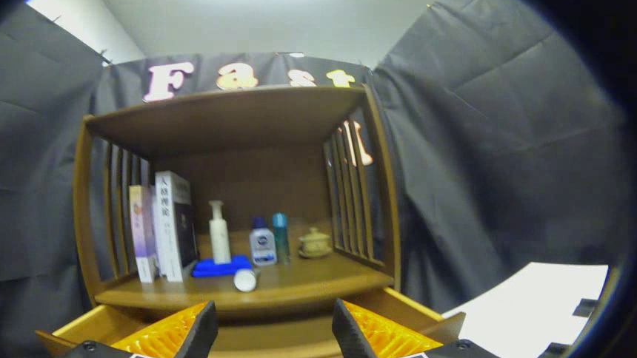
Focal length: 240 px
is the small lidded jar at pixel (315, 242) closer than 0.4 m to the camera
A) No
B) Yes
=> A
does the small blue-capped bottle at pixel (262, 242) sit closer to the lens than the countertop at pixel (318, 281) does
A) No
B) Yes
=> A
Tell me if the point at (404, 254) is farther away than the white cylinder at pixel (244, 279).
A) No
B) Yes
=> B
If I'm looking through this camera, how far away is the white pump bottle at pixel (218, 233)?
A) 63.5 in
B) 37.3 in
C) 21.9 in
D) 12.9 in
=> C
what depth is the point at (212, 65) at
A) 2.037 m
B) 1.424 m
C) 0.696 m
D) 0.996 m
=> B
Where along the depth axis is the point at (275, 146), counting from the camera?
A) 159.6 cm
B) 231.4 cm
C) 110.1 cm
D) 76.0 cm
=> D
